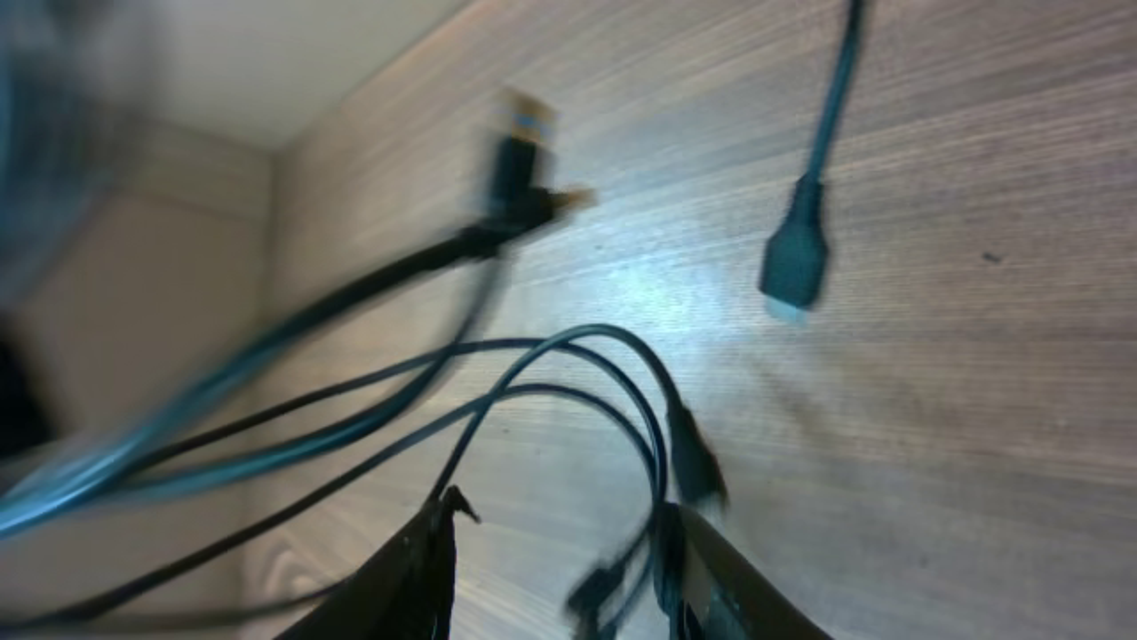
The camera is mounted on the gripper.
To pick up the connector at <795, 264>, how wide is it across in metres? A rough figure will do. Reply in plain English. Approximately 0.03 m.
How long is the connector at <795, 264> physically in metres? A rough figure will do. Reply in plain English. 0.07 m.
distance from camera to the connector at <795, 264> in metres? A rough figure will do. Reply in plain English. 0.30 m from the camera.
